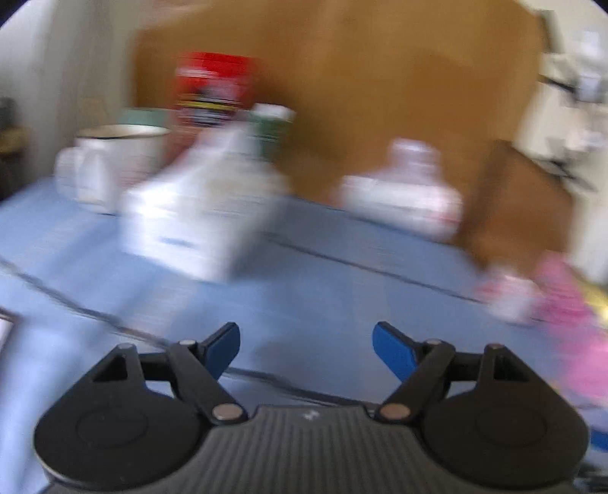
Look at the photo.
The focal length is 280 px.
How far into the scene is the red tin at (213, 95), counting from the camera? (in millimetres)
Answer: 298 mm.
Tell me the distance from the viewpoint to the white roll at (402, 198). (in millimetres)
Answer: 399 mm.
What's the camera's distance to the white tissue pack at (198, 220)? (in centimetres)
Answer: 18.7 cm.
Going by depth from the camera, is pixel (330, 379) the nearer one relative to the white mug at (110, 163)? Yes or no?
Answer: Yes.
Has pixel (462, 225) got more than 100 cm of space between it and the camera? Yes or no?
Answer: No.
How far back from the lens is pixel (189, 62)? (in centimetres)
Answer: 27.0 cm.
